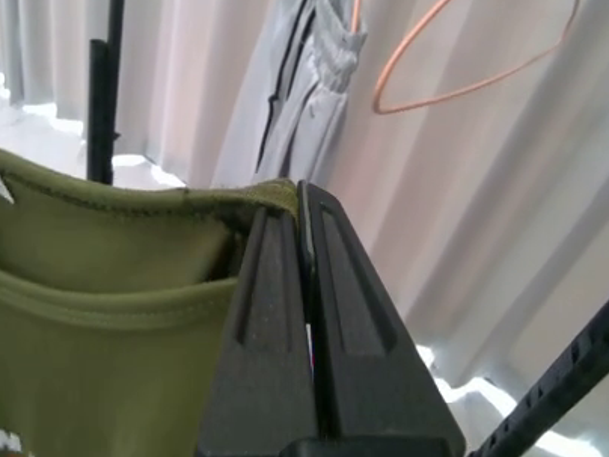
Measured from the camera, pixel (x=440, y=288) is one thousand two hundred thirty-one millimetres away.
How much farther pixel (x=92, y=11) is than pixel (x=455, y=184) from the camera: three hundred ten millimetres.
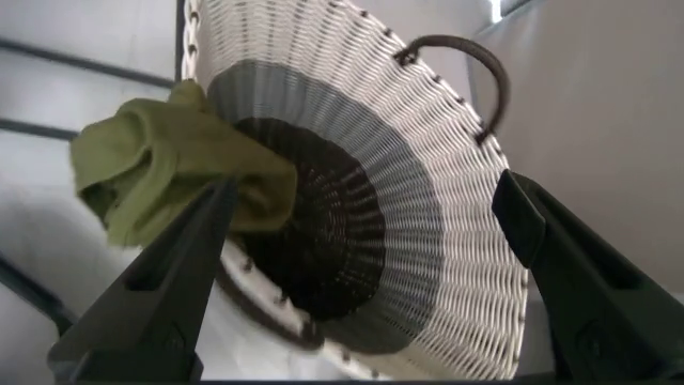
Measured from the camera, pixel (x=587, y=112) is seven hundred eighty-two millimetres away.
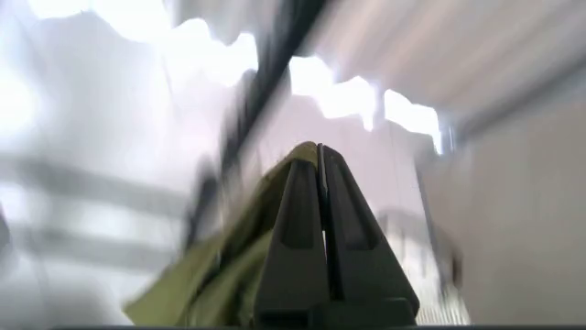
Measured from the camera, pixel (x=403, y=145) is one thousand one hundred ninety-four millimetres away.
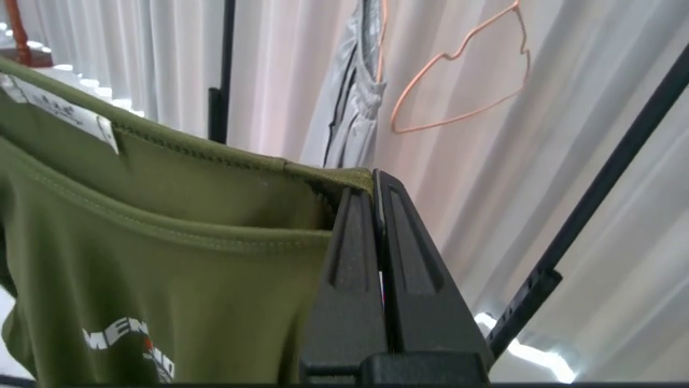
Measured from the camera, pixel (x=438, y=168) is one thousand one hundred eighty-one millimetres away.
